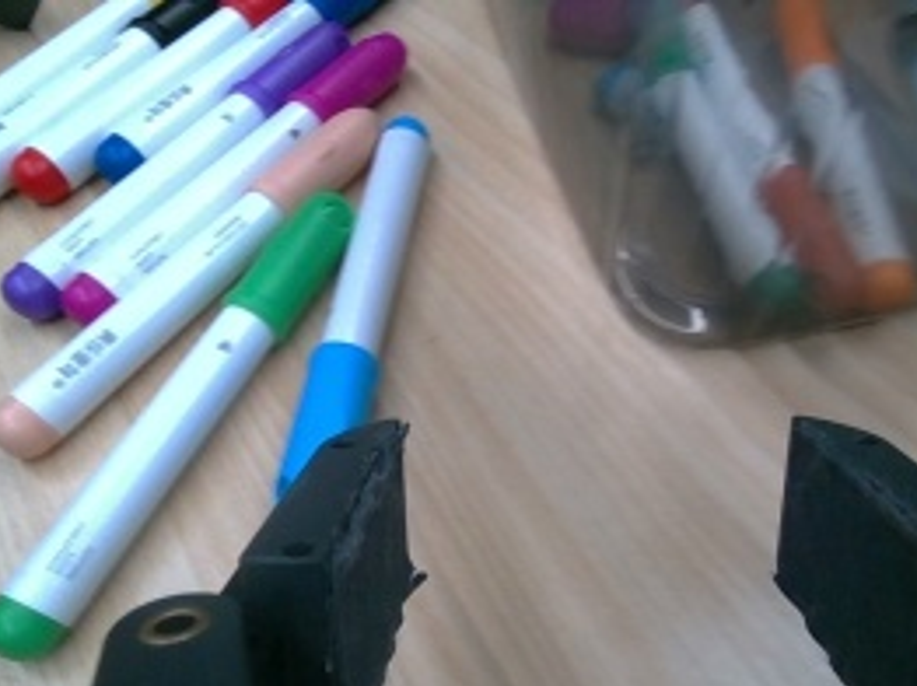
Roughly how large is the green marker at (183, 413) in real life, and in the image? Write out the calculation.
Real span ≈ 13.4 cm
Edges: (5, 651), (343, 201)
Apparent span = √((343 − 5)² + (651 − 201)²) = 563 px
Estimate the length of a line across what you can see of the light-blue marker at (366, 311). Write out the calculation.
Real span ≈ 1.4 cm
Edges: (333, 303), (387, 317)
Apparent span = √((387 − 333)² + (317 − 303)²) = 56 px
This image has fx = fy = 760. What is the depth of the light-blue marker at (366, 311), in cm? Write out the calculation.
Depth = focal length × real span / apparent span = 760 × 1.4 / 56 = 19.0 cm
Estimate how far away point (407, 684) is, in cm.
16.0
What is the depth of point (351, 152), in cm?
22.2
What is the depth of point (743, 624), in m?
0.169
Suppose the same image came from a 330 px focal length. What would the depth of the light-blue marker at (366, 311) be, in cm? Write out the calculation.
Depth = focal length × real span / apparent span = 330 × 1.4 / 56 = 8.2 cm
